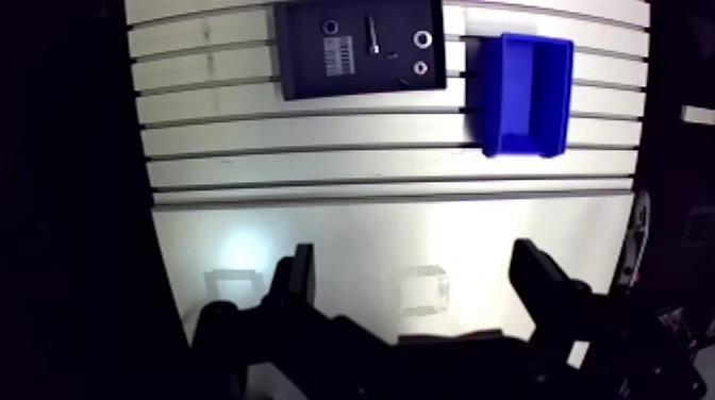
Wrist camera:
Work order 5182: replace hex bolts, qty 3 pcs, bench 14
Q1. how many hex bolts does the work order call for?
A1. It calls for 3 pcs.

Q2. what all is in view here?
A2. A dark tray with a bolt and ring-shaped hardware, a blue bin, a slatted light-coloured work surface and black gripper parts.

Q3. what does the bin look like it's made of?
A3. It looks like plastic.

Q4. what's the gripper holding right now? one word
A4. Nothing

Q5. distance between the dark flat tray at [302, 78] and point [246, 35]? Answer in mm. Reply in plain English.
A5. distance from the dark flat tray at [302, 78] to point [246, 35] is roughly 97 millimeters

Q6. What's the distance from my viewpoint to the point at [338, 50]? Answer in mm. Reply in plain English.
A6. The camera depth at the point at [338, 50] is 500 millimeters.

